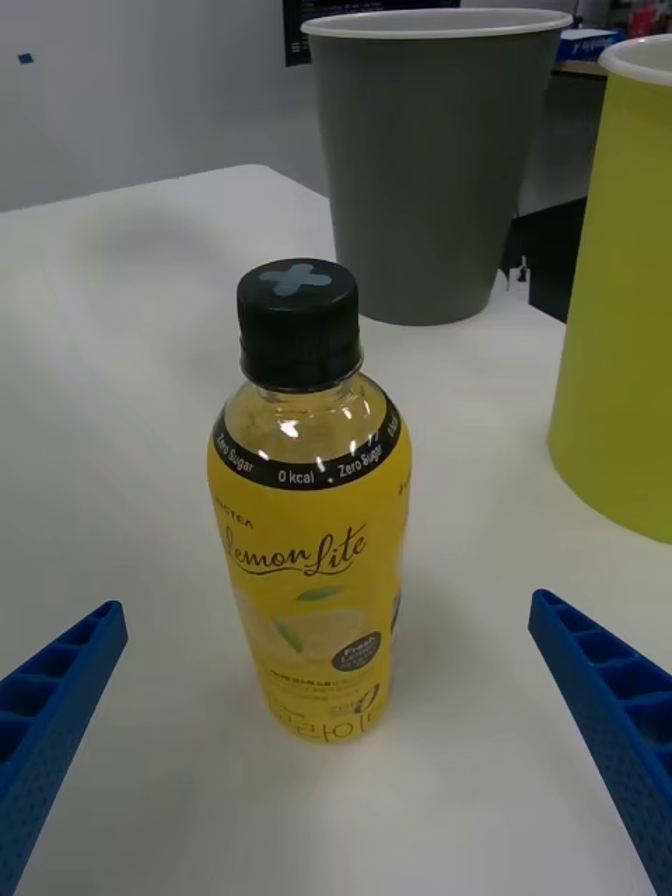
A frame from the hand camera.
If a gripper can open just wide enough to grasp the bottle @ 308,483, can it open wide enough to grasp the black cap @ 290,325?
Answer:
yes
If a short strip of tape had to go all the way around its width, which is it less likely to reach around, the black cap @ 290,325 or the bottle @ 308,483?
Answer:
the bottle
